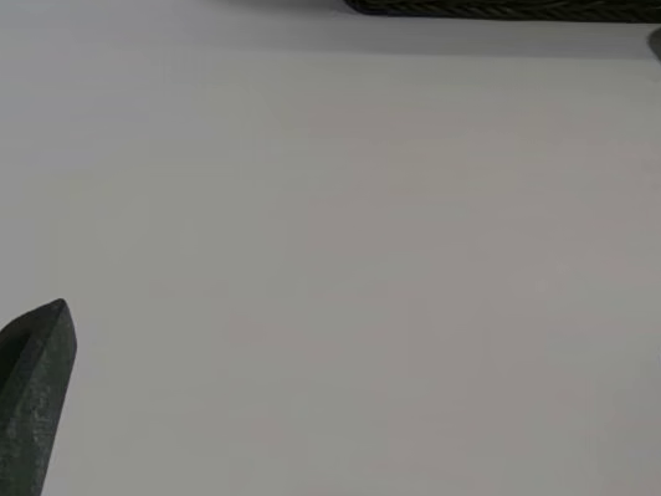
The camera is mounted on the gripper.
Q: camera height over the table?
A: 0.173 m
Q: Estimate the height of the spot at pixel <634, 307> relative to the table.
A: 0.000 m
